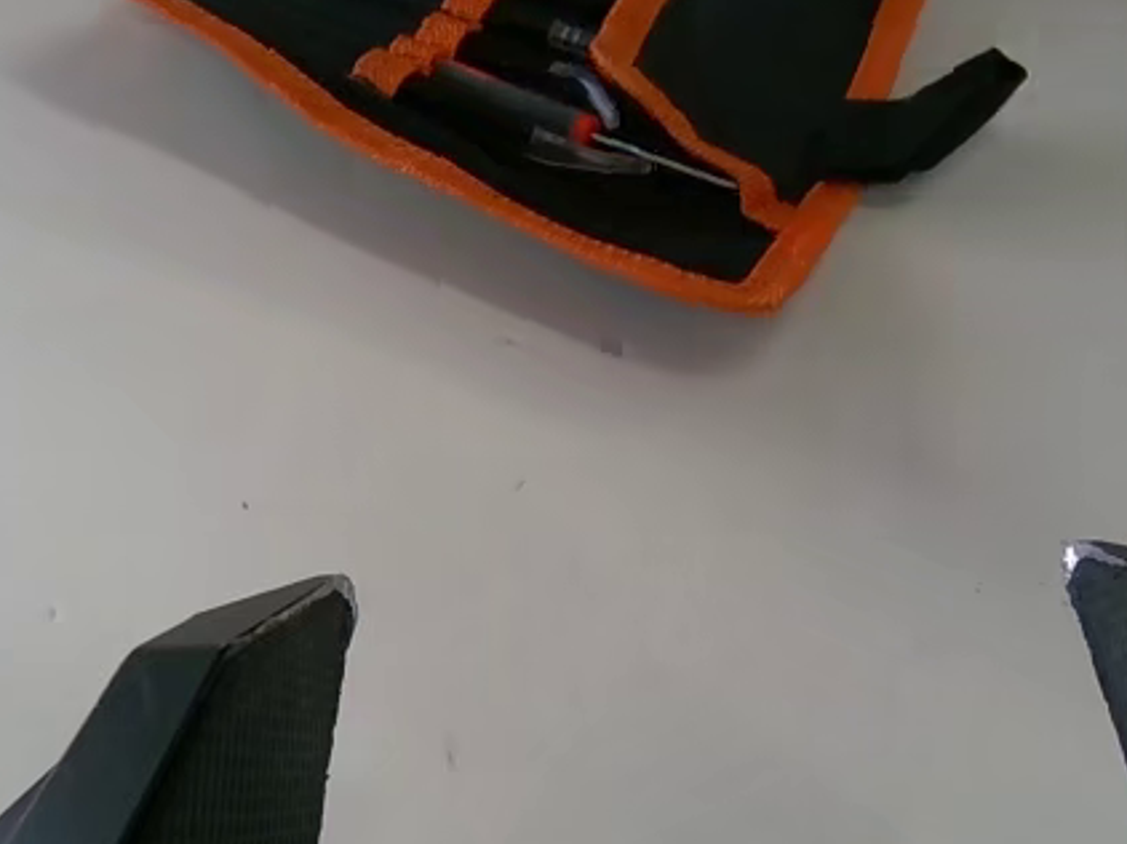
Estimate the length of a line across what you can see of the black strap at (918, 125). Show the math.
Real span ≈ 1.6 cm
Edges: (909, 98), (933, 166)
Span in the image = √((933 - 909)² + (166 - 98)²) = 72 px
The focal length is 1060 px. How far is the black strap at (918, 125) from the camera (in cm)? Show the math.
Distance from the camera = focal length × real span / span in the image = 1060 × 1.6 / 72 = 23.6 cm
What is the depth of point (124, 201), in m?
0.207
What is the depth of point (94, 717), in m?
0.070
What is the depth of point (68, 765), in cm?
6.6
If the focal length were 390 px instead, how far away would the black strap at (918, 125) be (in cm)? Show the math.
Distance from the camera = focal length × real span / span in the image = 390 × 1.6 / 72 = 8.7 cm
